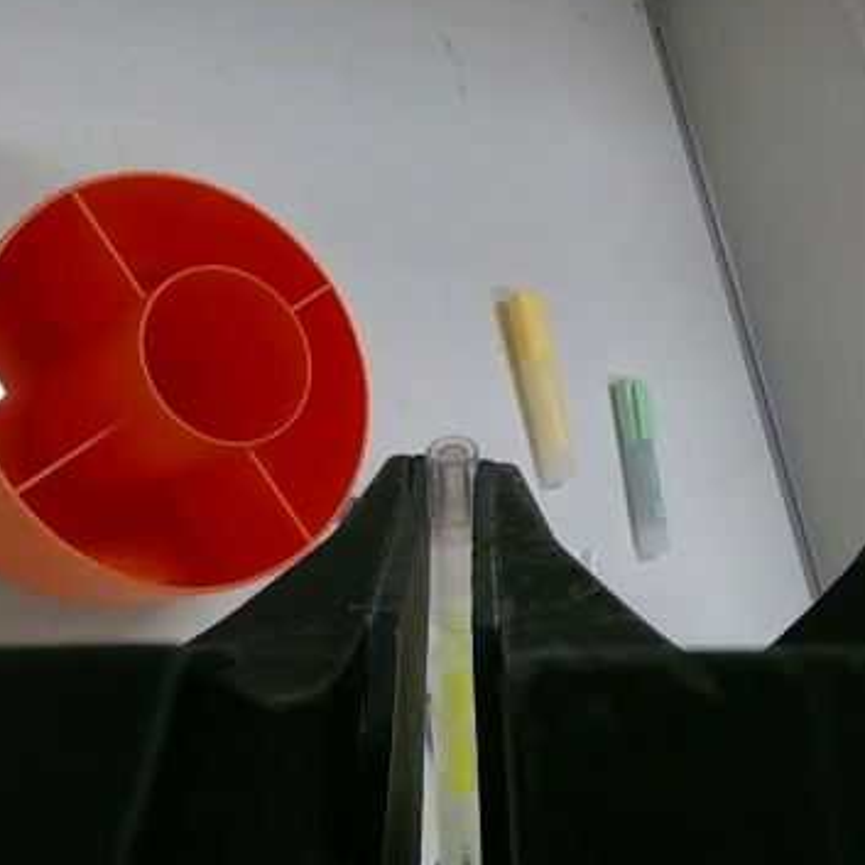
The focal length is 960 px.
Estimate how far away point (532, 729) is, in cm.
3.3
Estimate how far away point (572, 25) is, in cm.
73.8
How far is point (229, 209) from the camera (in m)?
0.361
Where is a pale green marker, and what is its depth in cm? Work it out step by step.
Position in the image: (628, 395)
Opposite edges: (628, 379), (656, 555)
Span in the image = √((656 − 628)² + (555 − 379)²) = 178 px
True span ≈ 11.8 cm
Distance = focal length × true span ÷ span in the image = 960 × 11.8 ÷ 178 = 63.6 cm
